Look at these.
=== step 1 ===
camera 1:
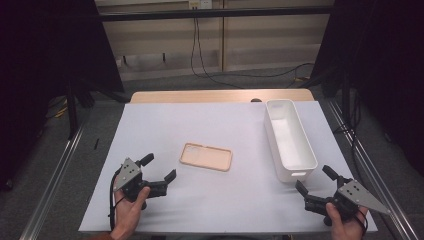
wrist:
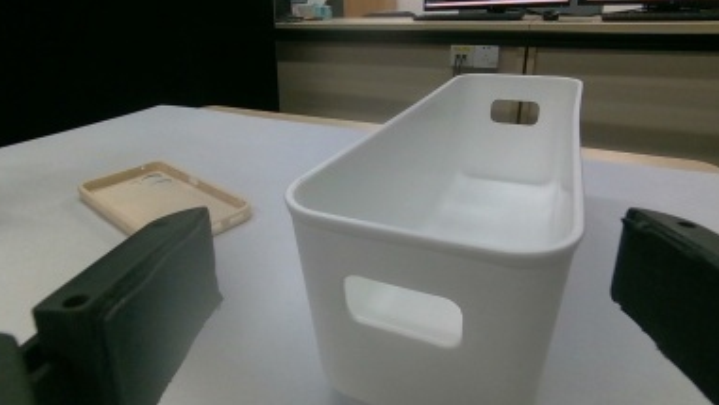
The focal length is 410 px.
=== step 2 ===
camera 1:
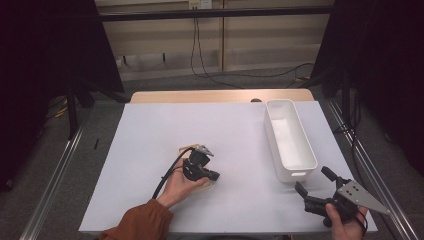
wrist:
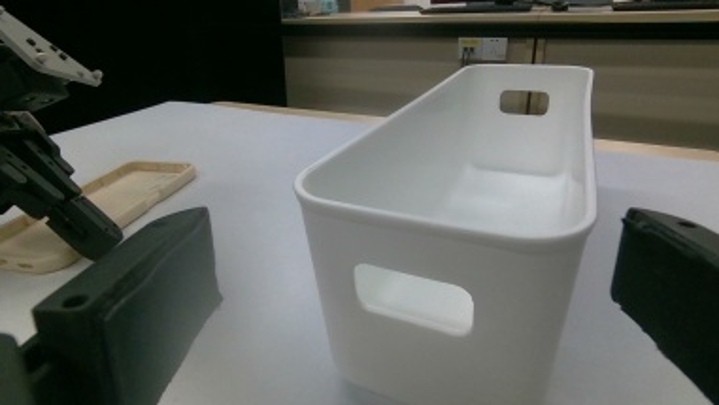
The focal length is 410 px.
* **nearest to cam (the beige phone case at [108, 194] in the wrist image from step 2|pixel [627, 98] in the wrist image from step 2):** beige phone case at [108, 194] in the wrist image from step 2
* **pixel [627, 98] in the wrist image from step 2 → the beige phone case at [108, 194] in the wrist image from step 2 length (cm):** 147.0
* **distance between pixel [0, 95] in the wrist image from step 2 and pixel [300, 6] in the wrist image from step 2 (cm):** 197.2
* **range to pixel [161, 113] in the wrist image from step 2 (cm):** 63.8
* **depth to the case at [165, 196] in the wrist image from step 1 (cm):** 38.0
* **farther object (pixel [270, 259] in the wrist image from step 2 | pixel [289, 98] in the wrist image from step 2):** pixel [289, 98] in the wrist image from step 2
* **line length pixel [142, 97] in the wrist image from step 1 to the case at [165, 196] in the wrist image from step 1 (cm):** 138.4
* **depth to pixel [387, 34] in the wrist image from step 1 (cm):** 132.8
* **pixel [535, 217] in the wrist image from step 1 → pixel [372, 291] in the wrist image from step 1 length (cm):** 15.3
